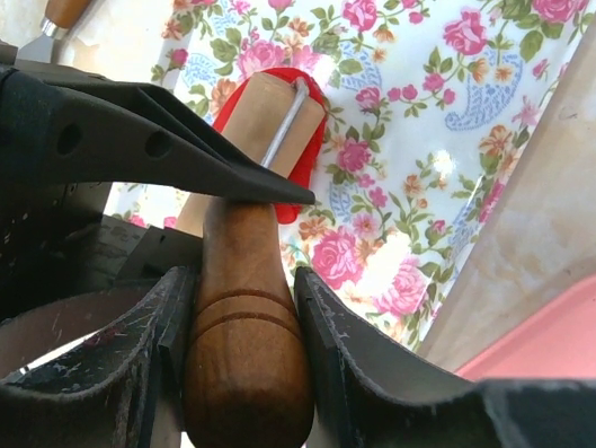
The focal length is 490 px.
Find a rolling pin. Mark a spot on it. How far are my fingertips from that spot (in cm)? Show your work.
Where the fingertips would meet: at (246, 278), depth ≈ 14.9 cm
Rolling pin: at (247, 383), depth ≈ 9.6 cm
Ahead = object depth - fingertip depth = 9.6 - 14.9 = -5.3 cm
Right of the fingertips ≈ 0.2 cm
Down from the fingertips ≈ 1.3 cm
Straight-line distance = √(ahead² + right² + down²) = √((-5.3)² + 0.2² + 1.3²) = 5.5 cm
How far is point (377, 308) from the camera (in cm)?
25.0
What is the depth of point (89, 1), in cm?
35.3
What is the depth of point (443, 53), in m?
0.227
